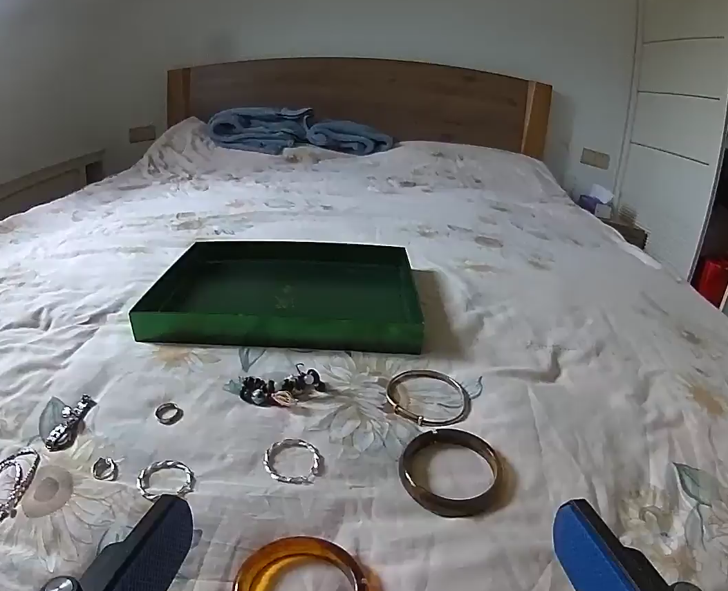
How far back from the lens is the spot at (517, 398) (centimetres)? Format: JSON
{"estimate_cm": 35.3}
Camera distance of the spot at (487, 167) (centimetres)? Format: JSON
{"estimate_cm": 156.0}
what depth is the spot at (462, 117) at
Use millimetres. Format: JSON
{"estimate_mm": 1873}
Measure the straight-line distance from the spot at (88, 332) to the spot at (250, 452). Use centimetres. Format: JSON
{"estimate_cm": 28.3}
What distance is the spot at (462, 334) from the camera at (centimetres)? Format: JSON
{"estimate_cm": 44.4}
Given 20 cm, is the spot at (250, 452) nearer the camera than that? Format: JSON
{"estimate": false}
